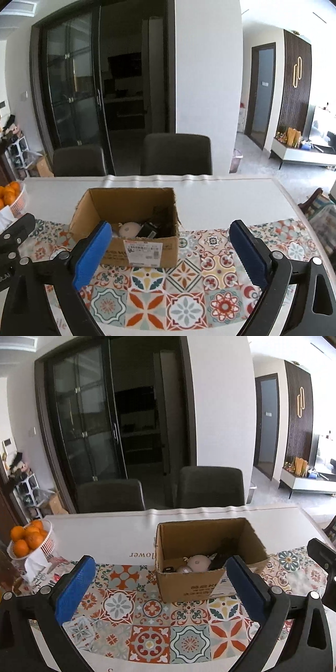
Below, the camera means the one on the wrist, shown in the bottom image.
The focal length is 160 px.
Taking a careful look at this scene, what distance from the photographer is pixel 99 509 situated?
768mm

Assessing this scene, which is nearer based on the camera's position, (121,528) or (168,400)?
(121,528)

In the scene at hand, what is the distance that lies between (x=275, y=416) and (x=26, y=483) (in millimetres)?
4778

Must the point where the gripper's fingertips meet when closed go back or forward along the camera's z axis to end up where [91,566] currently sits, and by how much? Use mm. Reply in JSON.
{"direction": "back", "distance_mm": 28}

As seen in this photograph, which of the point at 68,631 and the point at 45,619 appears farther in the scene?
the point at 68,631

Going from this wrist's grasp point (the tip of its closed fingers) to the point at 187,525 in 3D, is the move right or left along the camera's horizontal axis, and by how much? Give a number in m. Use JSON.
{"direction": "right", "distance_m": 0.055}

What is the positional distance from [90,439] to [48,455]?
53.8 cm

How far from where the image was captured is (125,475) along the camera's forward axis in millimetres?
1622

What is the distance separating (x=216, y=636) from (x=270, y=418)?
13.491ft

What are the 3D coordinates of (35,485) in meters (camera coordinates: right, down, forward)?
(-1.615, -0.246, 1.436)

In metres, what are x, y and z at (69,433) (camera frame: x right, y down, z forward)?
(-1.037, -0.769, 1.344)

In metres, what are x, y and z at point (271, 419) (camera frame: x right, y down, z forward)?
(2.445, -2.006, 2.761)

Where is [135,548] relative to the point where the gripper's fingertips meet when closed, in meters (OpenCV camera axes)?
(-0.104, 0.113, 0.395)

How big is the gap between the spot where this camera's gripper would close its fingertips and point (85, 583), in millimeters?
66

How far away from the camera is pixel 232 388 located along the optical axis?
104.7 cm

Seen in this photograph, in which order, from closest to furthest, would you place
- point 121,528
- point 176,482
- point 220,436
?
point 121,528, point 220,436, point 176,482

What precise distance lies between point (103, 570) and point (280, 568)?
1.884ft

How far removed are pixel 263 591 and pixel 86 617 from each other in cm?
44.0

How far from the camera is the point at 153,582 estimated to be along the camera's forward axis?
1.342 ft

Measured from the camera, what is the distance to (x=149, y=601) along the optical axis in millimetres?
358

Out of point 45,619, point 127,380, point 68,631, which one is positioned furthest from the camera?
point 127,380

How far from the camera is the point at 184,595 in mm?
324

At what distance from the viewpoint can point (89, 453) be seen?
1.495m

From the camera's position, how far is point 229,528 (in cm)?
40.3

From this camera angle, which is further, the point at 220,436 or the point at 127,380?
the point at 127,380

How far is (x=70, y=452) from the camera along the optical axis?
1459 millimetres

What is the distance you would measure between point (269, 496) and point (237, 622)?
7.908 feet
